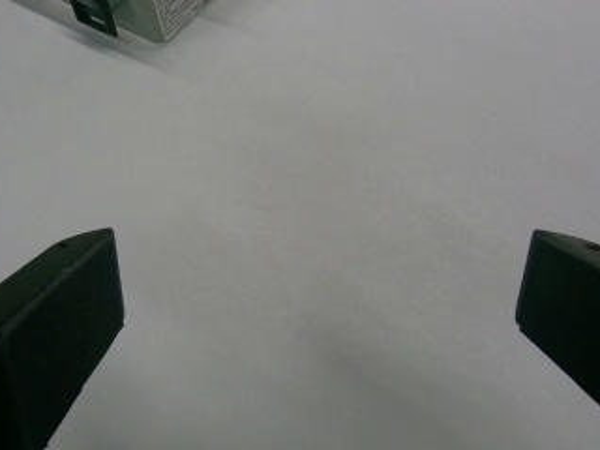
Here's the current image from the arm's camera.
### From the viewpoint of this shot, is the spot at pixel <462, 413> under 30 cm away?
Yes

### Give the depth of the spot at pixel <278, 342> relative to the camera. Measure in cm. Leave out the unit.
15

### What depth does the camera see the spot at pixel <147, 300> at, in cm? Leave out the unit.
16

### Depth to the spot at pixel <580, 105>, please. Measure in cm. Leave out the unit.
20

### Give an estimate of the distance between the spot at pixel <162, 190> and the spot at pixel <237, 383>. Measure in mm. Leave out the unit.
90

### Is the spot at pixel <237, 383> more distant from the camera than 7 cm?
Yes

